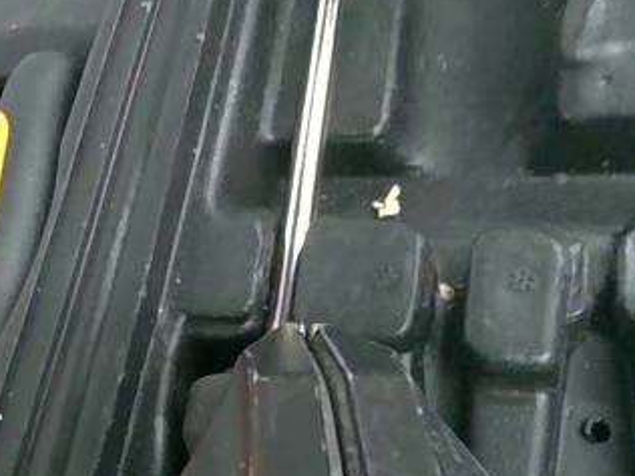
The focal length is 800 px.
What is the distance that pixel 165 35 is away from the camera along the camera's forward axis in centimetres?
13.3

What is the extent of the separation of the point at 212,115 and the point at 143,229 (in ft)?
0.081

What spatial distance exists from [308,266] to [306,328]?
0.013 metres

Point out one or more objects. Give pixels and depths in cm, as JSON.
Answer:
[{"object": "steel screwdriver shaft", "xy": [308, 111], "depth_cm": 13.4}]

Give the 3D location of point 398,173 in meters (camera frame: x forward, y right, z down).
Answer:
(0.135, 0.013, -0.010)

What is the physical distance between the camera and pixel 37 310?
108mm

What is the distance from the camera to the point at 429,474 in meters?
0.066

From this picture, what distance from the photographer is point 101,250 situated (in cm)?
11.2

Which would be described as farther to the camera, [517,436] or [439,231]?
[439,231]

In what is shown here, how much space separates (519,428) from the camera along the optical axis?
0.096m

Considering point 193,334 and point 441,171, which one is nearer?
point 193,334

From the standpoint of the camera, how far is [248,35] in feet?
0.450

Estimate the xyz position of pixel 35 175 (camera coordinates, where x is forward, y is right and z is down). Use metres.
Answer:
(0.123, -0.044, -0.010)

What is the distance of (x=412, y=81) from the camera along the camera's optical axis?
0.139 metres

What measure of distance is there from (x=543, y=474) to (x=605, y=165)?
54 mm

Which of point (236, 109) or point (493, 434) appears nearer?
point (493, 434)

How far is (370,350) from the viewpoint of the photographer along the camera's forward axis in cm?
9.2

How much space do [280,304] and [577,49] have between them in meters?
0.058
